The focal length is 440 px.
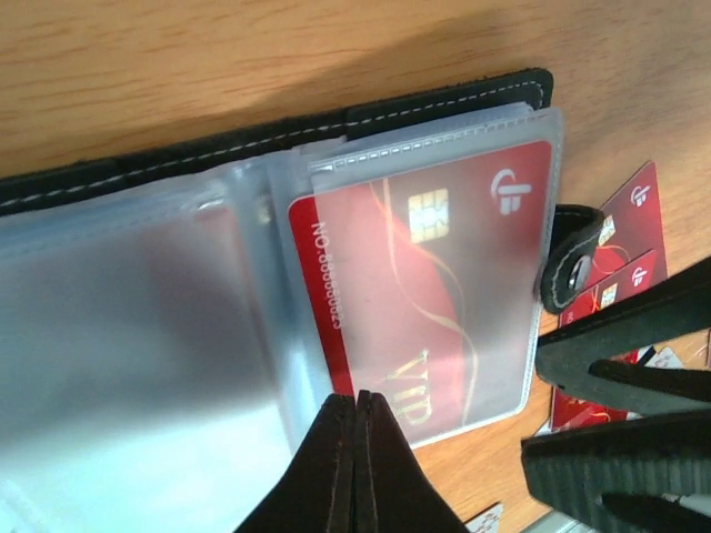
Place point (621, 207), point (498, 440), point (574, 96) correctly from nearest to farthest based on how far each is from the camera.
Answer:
point (574, 96) → point (621, 207) → point (498, 440)

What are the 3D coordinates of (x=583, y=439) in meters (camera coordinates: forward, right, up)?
(0.085, 0.046, -0.035)

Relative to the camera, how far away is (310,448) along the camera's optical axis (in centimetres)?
6.8

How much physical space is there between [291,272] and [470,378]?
61 mm

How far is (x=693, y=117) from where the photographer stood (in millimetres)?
147

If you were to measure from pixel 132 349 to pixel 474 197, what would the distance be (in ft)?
0.241

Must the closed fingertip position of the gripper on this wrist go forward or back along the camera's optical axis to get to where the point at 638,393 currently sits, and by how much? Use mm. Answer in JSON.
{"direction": "forward", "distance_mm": 20}

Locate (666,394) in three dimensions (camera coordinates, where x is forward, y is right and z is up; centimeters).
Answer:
(11.2, 8.2, -3.4)

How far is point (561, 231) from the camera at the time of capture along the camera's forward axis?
11.5 centimetres

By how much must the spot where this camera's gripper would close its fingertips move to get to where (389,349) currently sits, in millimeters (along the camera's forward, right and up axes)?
(6, 8, 14)

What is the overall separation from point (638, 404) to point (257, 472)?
0.341ft

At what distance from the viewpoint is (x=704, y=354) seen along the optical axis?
27.6cm

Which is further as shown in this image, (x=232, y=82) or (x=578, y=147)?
(x=578, y=147)

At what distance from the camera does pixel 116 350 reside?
0.265ft

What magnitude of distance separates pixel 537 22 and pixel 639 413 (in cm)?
10.5

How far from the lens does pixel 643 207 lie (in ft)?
0.521

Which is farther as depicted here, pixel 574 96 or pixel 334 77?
pixel 574 96

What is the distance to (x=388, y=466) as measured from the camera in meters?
0.062

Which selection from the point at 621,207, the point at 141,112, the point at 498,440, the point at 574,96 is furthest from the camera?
the point at 498,440

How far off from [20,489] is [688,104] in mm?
210

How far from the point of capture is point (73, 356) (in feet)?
0.256

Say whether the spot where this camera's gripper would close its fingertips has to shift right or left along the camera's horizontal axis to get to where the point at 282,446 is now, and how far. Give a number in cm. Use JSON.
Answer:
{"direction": "left", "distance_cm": 1.8}

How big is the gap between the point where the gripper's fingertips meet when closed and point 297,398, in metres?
0.017

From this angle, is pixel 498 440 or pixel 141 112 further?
pixel 498 440

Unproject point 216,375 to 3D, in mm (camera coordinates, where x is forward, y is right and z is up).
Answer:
(93, -29, -24)

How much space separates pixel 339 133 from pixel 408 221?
0.023 meters

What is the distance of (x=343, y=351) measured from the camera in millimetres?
98
